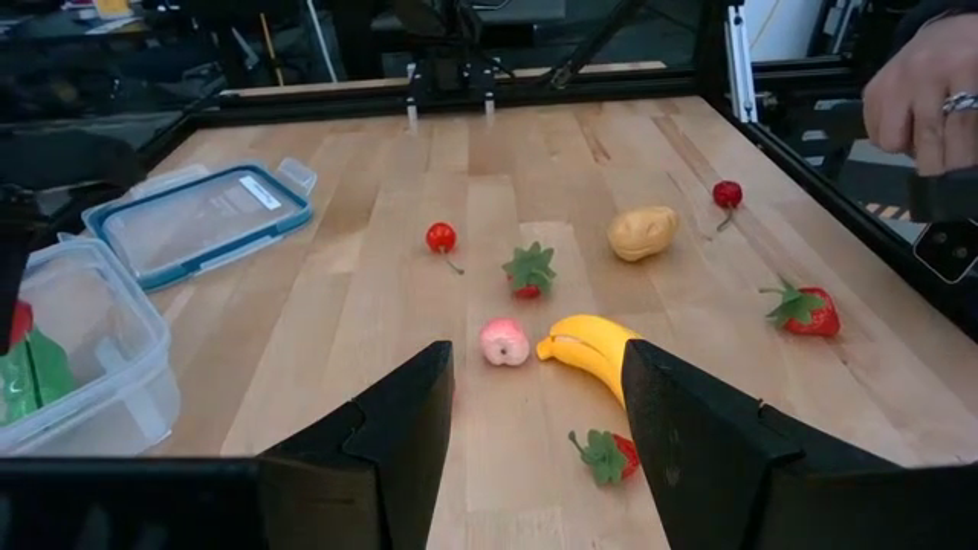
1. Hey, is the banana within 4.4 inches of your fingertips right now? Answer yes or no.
no
